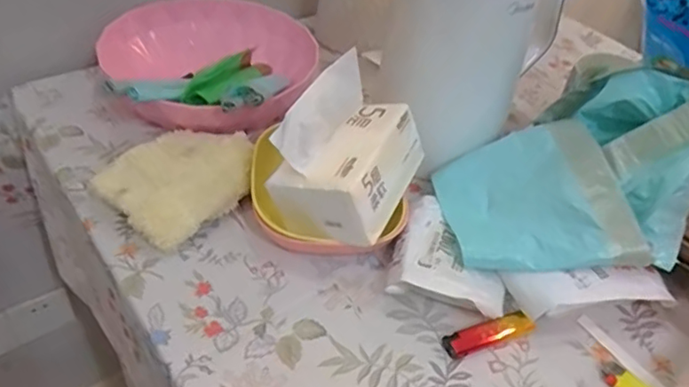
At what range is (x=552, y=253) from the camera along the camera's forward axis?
49.0 cm

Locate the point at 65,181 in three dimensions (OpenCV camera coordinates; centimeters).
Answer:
(-26.8, -1.2, 56.9)

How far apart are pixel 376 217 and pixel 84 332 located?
28.17 inches

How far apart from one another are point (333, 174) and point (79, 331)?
2.330 feet

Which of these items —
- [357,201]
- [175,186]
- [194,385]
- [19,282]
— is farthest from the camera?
[19,282]

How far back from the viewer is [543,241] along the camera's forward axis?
0.496 meters

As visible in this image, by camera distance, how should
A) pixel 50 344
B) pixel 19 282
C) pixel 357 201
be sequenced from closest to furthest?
pixel 357 201, pixel 19 282, pixel 50 344

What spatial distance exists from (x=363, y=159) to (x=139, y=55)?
400 mm

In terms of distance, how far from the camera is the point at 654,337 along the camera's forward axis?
50.4 centimetres

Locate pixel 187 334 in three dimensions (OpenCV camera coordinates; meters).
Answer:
(-0.122, 0.110, 0.461)

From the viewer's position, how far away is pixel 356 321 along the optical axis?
486mm

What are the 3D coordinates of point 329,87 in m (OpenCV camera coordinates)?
(-0.012, -0.088, 0.492)

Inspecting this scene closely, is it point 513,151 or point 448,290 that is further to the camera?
point 513,151

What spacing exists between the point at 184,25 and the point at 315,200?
398 mm

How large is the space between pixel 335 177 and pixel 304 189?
0.087ft

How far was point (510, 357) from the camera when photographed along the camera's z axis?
0.473 m

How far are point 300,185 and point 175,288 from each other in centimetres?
13.5

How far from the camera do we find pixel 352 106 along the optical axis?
0.533m

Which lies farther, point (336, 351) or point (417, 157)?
point (417, 157)

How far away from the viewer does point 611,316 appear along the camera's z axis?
51.7 cm

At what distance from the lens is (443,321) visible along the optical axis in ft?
1.606

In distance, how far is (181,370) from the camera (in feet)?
1.431

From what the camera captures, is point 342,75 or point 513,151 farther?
point 513,151
